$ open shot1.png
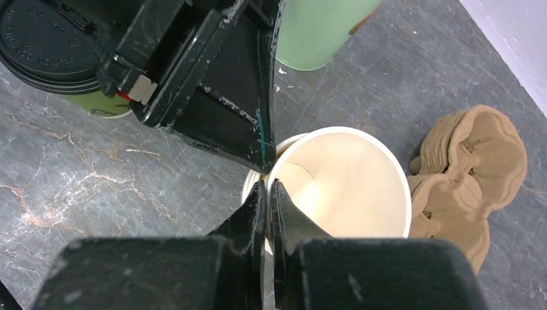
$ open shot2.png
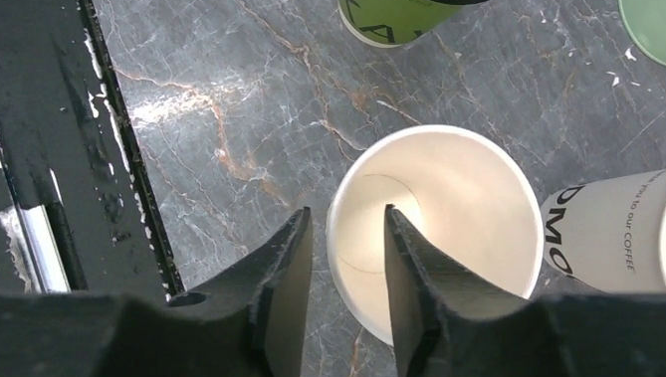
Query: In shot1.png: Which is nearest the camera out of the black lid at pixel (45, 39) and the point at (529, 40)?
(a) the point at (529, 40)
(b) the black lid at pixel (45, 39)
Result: (b) the black lid at pixel (45, 39)
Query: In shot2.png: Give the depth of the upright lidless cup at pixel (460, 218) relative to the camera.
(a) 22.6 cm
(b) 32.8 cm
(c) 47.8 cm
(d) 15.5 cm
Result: (a) 22.6 cm
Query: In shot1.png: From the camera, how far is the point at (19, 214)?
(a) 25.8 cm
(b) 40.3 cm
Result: (a) 25.8 cm
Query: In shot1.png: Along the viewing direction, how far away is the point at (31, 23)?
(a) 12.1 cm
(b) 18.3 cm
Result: (b) 18.3 cm
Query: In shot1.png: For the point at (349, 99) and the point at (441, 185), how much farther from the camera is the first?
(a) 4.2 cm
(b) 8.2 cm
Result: (b) 8.2 cm
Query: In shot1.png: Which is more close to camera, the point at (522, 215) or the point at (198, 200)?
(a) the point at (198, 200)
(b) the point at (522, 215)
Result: (a) the point at (198, 200)
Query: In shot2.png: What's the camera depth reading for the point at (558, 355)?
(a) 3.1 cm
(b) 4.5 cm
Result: (a) 3.1 cm
